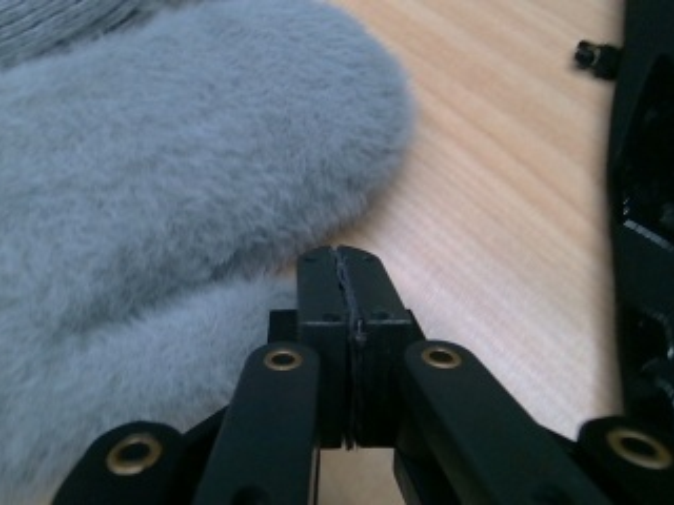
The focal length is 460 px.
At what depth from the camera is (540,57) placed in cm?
16.5

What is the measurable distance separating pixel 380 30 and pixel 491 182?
0.239ft

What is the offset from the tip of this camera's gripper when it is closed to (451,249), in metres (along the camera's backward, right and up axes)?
(-0.016, 0.033, 0.007)

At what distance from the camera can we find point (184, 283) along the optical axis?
9.4cm

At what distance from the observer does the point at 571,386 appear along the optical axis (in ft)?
0.376

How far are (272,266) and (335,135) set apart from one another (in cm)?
3.4

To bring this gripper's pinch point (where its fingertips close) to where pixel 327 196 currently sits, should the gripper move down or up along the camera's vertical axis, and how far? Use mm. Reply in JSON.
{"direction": "up", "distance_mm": 19}

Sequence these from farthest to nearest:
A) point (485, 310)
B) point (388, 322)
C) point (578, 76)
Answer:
point (578, 76) → point (485, 310) → point (388, 322)

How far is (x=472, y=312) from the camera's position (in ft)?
0.398

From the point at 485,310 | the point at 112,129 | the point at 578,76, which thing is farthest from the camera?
the point at 578,76

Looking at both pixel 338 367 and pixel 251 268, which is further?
pixel 251 268

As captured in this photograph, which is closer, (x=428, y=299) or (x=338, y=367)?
(x=338, y=367)

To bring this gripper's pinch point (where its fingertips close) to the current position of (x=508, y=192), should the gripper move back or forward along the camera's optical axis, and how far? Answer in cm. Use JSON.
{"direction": "forward", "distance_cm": 2.6}

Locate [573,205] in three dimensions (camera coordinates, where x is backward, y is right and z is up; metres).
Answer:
(-0.138, 0.068, 0.014)

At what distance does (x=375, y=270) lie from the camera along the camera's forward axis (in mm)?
94

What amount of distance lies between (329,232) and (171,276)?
0.125 ft

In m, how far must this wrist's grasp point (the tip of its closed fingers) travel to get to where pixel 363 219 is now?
0.020

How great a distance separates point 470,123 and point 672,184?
5.6 cm

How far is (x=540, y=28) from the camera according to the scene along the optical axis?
0.562 ft

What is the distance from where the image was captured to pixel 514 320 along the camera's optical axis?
121 mm

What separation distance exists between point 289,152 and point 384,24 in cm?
9.6

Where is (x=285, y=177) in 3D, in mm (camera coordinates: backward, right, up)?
(-99, -11, 16)

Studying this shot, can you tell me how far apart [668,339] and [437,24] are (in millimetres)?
126

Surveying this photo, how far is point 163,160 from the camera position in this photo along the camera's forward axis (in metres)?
0.097

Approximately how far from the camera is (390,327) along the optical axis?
0.251 feet

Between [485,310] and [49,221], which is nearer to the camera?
[49,221]

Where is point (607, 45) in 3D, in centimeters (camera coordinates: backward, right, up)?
(-16.2, 9.1, 7.0)
